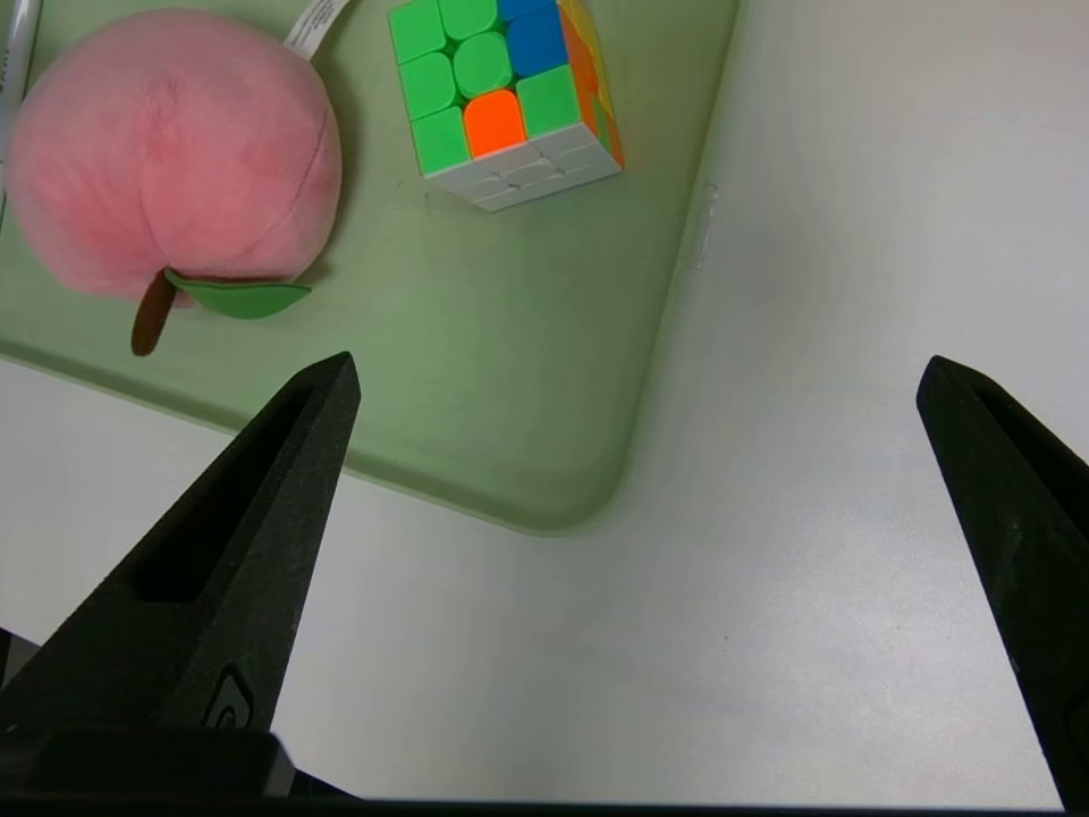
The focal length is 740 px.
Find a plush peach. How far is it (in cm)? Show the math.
Pixel: (175, 134)
Edges: (7, 171), (337, 131)
Size in pixels = sqrt((337 - 7)^2 + (171 - 131)^2) = 332 px
Real size ≈ 10.8 cm
Depth = focal length * real size / size in pixels = 740 * 10.8 / 332 = 24.1 cm
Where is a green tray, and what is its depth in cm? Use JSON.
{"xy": [492, 308], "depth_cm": 28.7}
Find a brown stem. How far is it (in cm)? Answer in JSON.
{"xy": [154, 304], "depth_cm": 26.6}
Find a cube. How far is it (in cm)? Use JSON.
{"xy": [498, 58], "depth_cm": 22.1}
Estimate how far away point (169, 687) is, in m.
0.066
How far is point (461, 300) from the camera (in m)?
0.291
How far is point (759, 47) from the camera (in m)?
0.256
